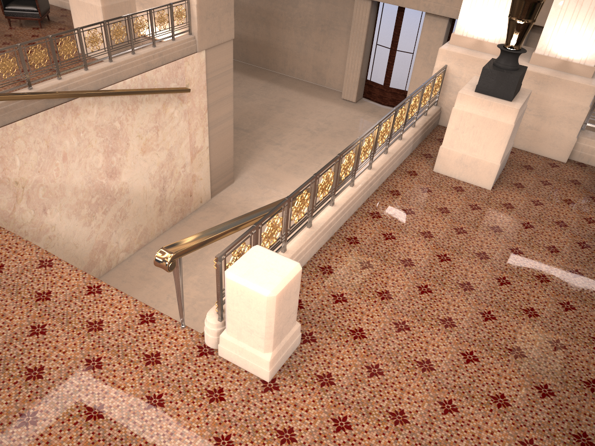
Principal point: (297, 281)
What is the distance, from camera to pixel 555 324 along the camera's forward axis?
4.29 meters

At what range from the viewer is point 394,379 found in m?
3.73

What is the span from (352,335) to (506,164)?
12.3 feet

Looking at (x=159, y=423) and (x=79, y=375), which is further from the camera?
(x=79, y=375)

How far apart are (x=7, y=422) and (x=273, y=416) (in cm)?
168

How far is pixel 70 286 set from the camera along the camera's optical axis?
4.18 meters

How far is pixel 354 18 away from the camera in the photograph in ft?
44.7

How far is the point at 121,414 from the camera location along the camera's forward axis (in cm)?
333

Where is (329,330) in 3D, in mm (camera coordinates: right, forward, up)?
(250, 4036, -386)

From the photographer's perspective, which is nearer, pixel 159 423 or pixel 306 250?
pixel 159 423

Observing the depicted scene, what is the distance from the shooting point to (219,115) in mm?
9756

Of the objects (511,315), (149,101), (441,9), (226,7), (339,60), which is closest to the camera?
(511,315)

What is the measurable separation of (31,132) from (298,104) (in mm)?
9368

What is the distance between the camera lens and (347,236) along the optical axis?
197 inches

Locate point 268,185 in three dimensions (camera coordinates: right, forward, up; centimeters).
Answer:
(-63, 1122, 211)

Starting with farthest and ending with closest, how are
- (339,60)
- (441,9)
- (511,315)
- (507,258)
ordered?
1. (339,60)
2. (441,9)
3. (507,258)
4. (511,315)

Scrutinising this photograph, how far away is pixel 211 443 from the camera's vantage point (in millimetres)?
3233

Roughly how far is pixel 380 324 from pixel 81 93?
510 cm

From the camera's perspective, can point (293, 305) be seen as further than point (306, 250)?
No

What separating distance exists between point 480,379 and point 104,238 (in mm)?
6554

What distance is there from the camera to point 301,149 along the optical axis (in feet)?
41.3

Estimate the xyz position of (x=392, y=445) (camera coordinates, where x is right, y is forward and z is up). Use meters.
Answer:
(0.62, 3.32, -1.06)

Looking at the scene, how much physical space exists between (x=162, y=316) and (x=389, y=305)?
186cm
